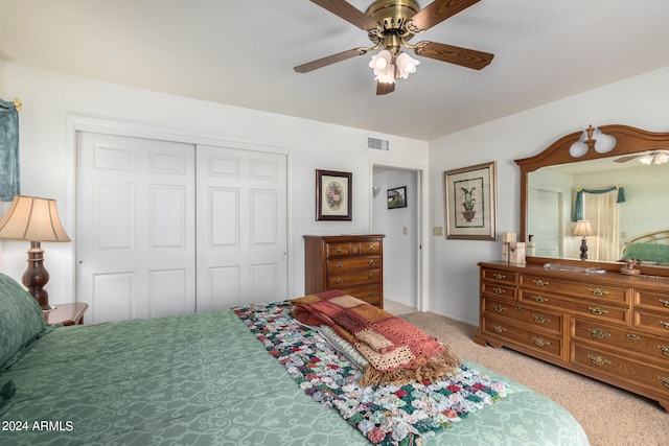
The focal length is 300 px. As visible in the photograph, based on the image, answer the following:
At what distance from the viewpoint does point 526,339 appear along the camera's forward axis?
278 cm

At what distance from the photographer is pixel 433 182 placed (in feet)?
14.3

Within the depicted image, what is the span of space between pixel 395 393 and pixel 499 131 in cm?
349

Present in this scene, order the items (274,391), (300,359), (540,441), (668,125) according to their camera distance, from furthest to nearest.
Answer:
(668,125) > (300,359) > (274,391) > (540,441)

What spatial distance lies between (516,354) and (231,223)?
3119mm

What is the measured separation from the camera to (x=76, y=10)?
170 cm

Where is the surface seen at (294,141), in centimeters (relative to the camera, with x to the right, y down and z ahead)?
(-46, -94, 344)

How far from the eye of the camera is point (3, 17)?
1752mm

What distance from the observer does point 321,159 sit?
11.9ft

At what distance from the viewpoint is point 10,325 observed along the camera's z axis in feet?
3.83

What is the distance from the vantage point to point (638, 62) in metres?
2.26

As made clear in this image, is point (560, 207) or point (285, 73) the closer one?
point (285, 73)

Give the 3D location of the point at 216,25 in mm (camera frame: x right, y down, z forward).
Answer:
(-724, -1216, 1839)

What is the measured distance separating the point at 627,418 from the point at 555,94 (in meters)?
2.66

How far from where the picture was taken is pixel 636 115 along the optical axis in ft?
8.18

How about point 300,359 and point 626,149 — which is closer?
point 300,359

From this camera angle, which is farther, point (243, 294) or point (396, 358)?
point (243, 294)

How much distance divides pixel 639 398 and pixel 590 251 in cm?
118

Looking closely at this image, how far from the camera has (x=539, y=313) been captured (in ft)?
8.80

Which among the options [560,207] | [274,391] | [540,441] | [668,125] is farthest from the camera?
[560,207]

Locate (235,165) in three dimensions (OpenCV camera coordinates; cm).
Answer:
(-104, -60, 314)

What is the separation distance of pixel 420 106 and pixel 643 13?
1.62 metres

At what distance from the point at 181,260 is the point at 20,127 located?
1.56 meters
